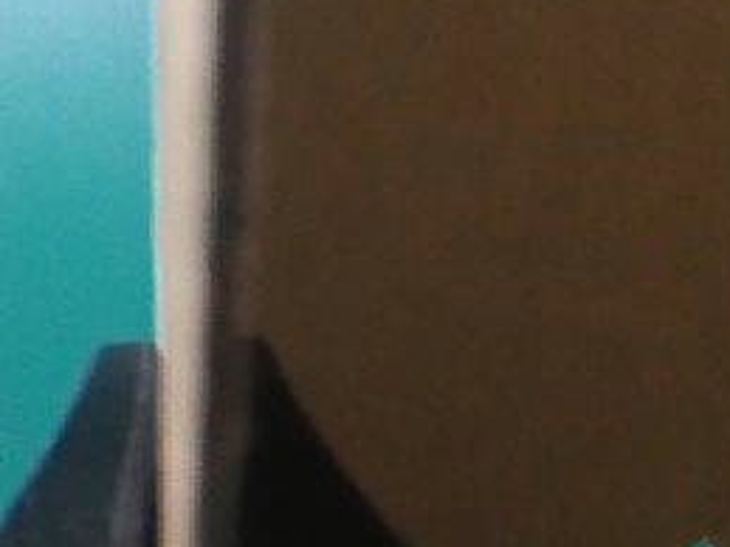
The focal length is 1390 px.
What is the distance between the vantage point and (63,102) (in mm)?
443

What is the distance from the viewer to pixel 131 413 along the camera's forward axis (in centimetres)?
10.2

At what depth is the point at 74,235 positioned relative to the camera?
0.457 m

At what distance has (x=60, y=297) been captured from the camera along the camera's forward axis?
46.8cm

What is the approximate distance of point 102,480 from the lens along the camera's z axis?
0.304 feet

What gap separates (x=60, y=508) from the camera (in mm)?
90

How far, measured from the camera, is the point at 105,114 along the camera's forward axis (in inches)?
17.09
